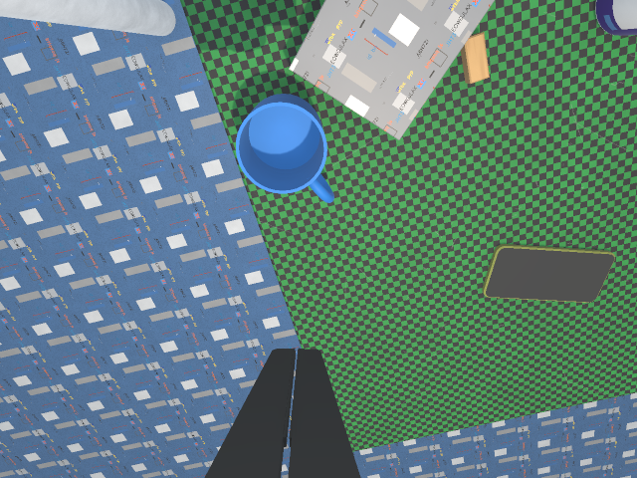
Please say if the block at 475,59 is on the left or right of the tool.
It's right for the block at 475,59.
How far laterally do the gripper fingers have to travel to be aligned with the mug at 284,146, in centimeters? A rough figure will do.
Best guess: 4 centimeters to the left.
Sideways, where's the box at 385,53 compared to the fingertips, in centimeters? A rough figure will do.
Should be 6 centimeters to the right.
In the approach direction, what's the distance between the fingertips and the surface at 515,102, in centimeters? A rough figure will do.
34 centimeters more.
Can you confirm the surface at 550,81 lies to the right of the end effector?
yes
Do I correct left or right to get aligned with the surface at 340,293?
Right, no doubt.
